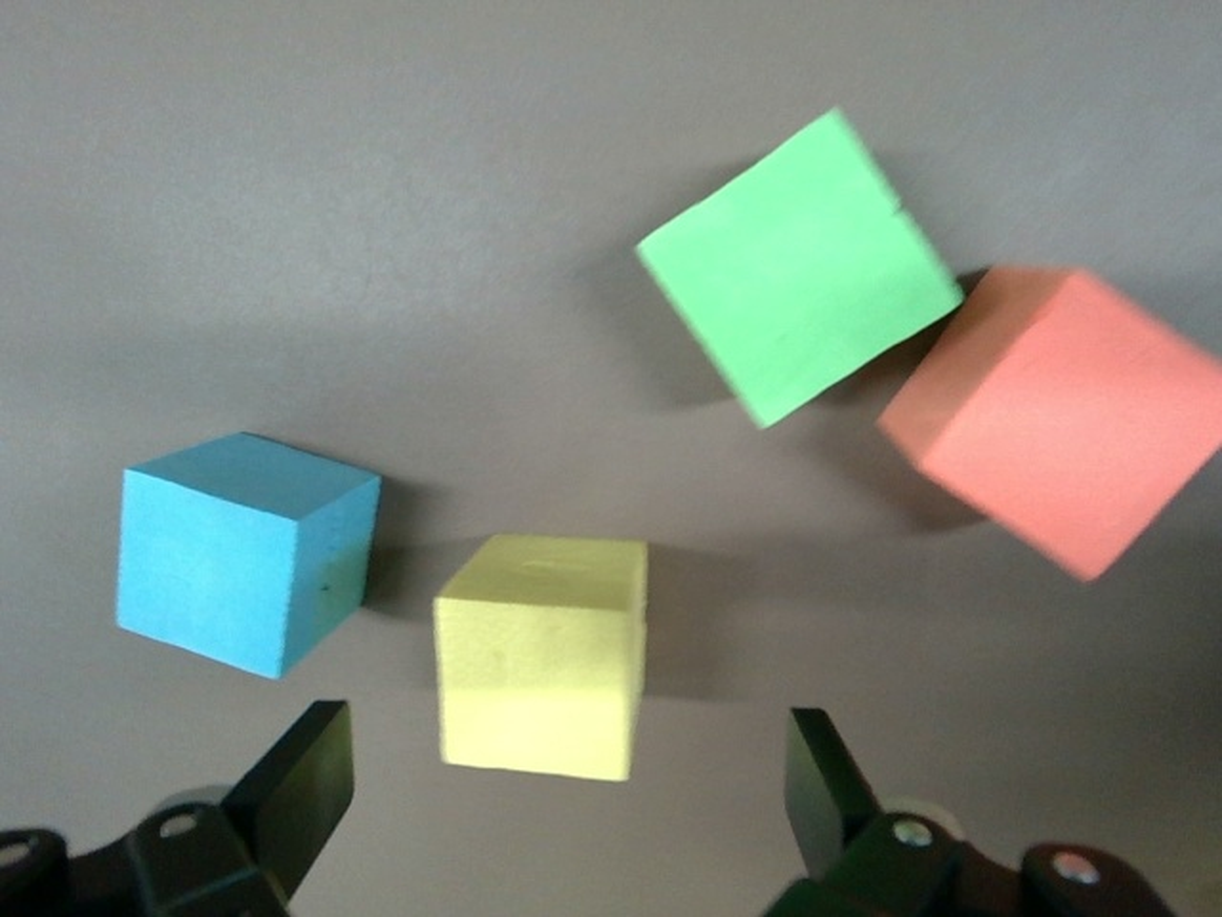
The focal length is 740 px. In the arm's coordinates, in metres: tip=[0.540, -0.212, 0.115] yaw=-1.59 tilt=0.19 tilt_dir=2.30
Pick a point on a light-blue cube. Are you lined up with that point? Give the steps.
Light-blue cube: pixel (249, 530)
Going straight down, the gripper lands at: (608, 635)
Gap right in the picture ≈ -0.116 m
Gap up in the picture ≈ 0.029 m
Picture right, in the arm's axes = (cos(yaw), sin(yaw)) = (cos(-1.59), sin(-1.59)) = (-0.019, -1.000)
Picture up, in the arm's axes = (-sin(yaw), cos(yaw)) = (1.000, -0.019)
Move = gap right × picture right + gap up × picture up = -0.116 × (-0.019, -1.000) + 0.029 × (1.000, -0.019) = (0.031, 0.115) m
Goal = tip + move = (0.540, -0.212) + (0.031, 0.115) = (0.571, -0.097) m
Distance to move = √(0.031² + 0.115²) = 0.119 m
Lined up (within 0.02 m)? 0.119 ≥ 0.02, so no
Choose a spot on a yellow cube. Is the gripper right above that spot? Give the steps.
Yellow cube: pixel (541, 619)
Going straight down, the gripper lands at: (608, 635)
Gap right in the picture ≈ -0.021 m
Gap up in the picture ≈ 0.004 m
Picture right, in the arm's axes = (cos(yaw), sin(yaw)) = (cos(-1.59), sin(-1.59)) = (-0.019, -1.000)
Picture up, in the arm's axes = (-sin(yaw), cos(yaw)) = (1.000, -0.019)
Move = gap right × picture right + gap up × picture up = -0.021 × (-0.019, -1.000) + 0.004 × (1.000, -0.019) = (0.004, 0.021) m
Goal = tip + move = (0.540, -0.212) + (0.004, 0.021) = (0.544, -0.191) m
Distance to move = √(0.004² + 0.021²) = 0.021 m
Lined up (within 0.02 m)? 0.021 ≥ 0.02, so no
